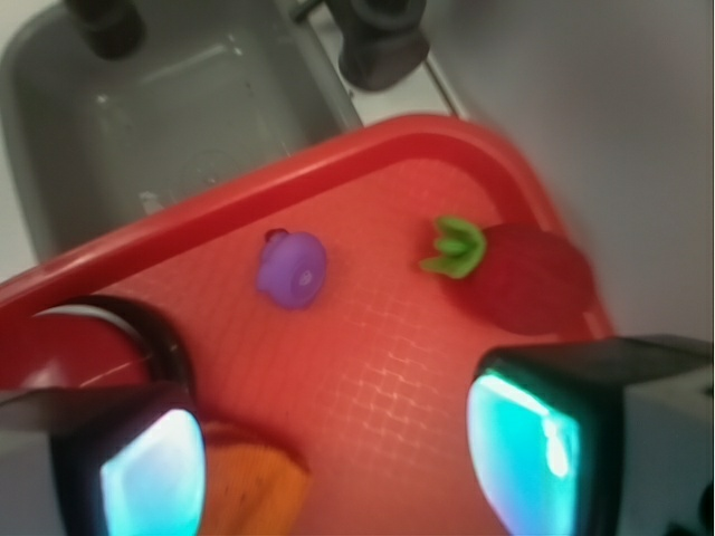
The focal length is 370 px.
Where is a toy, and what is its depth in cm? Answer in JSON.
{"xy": [532, 285], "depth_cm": 14.1}
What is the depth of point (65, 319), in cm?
13.2
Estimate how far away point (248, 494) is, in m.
0.136
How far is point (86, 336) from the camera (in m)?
0.130
